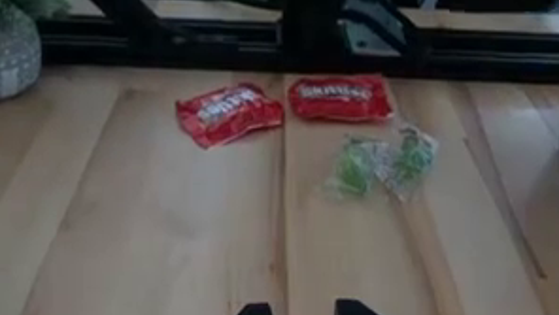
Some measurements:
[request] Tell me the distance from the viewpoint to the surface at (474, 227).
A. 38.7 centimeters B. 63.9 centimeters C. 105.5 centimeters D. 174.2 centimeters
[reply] A. 38.7 centimeters
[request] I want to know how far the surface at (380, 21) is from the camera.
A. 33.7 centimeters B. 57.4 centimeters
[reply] B. 57.4 centimeters
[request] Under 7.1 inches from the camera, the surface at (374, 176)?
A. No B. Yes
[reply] A. No
